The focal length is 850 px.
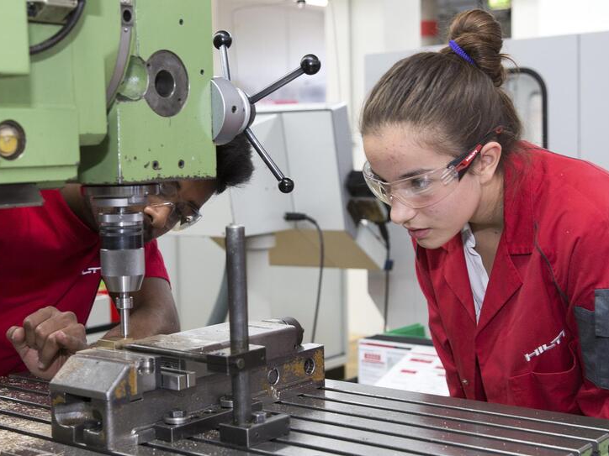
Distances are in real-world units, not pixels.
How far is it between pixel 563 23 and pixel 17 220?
139 inches

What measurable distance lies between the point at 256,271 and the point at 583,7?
2381 mm

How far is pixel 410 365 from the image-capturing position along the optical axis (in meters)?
2.11

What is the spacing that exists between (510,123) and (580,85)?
1.17 m

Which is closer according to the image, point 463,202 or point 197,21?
point 197,21

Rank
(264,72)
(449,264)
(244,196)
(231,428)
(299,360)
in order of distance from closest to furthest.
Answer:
1. (231,428)
2. (299,360)
3. (449,264)
4. (244,196)
5. (264,72)

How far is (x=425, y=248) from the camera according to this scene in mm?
1498

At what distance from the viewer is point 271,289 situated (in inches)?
125

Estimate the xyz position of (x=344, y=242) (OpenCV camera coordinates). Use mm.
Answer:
(124, 44, 2640)

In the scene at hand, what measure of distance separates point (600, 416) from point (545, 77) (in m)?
1.51

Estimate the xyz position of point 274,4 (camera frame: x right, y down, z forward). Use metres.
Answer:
(-0.15, -1.15, 4.34)

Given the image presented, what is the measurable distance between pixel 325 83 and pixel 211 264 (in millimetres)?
1314

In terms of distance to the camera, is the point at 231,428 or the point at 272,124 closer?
the point at 231,428

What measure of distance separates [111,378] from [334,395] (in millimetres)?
342

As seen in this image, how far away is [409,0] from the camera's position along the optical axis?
329 cm

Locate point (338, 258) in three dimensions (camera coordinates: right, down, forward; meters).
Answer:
(0.11, 0.10, 2.75)

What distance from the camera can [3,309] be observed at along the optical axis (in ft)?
5.05

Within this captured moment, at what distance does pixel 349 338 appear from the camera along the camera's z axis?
520 cm

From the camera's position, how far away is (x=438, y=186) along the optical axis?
134cm

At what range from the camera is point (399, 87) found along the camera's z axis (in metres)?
1.38

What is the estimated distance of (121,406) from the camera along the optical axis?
972mm

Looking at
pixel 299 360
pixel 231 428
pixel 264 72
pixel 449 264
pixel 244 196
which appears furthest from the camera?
pixel 264 72

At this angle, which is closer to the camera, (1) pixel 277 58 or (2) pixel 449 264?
(2) pixel 449 264
